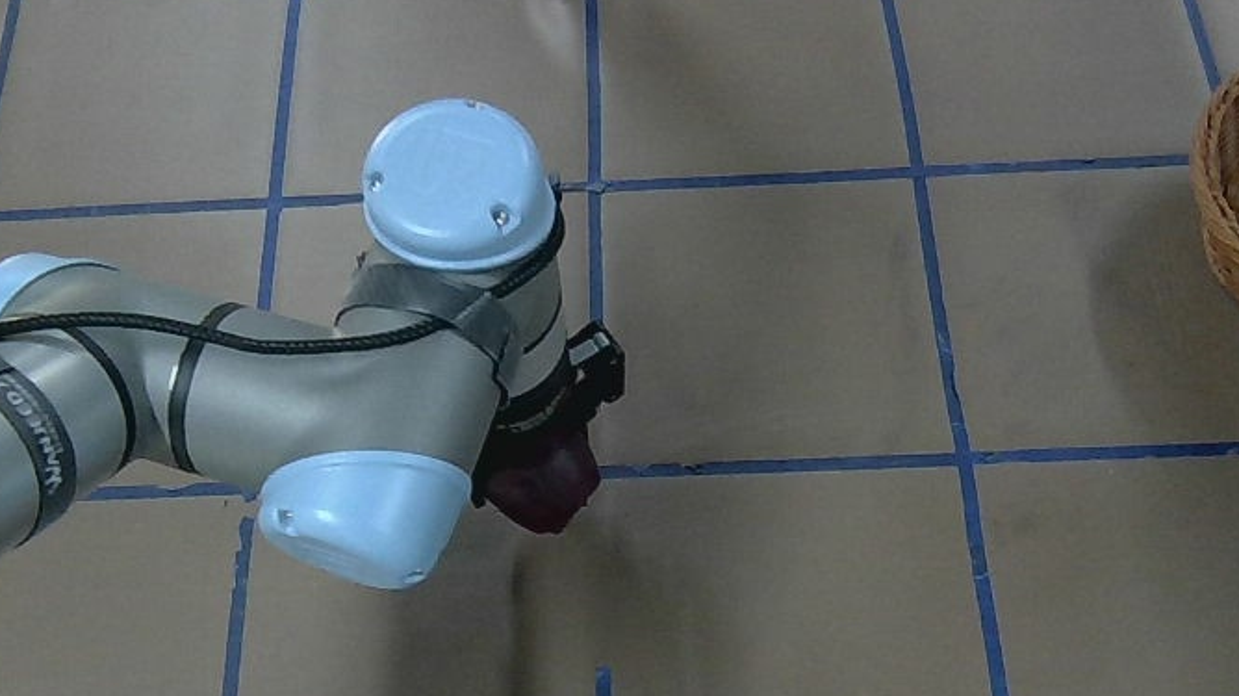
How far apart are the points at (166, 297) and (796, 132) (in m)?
0.599
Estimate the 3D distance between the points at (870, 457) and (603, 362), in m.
0.233
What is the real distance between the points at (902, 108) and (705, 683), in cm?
48.1
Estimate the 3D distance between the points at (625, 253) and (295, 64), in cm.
32.7
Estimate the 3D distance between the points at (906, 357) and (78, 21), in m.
0.736
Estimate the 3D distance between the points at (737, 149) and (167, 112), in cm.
45.4
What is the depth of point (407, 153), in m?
0.522
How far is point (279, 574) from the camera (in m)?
0.868
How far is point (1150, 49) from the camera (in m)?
1.000
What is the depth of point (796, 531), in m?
0.861
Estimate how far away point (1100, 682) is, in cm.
80.5
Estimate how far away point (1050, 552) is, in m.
0.843
